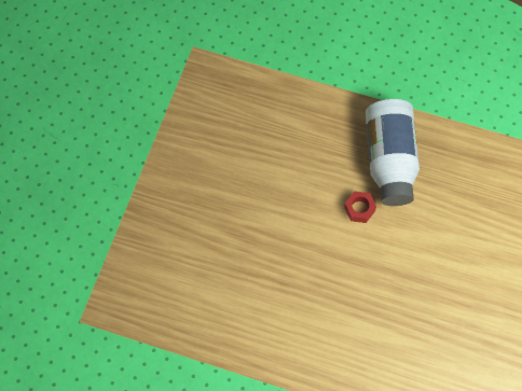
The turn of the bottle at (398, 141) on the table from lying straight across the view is 88°.
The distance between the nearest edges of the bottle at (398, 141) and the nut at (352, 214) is 6 millimetres.
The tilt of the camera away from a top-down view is 20°.
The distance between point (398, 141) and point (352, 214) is 80 millimetres.
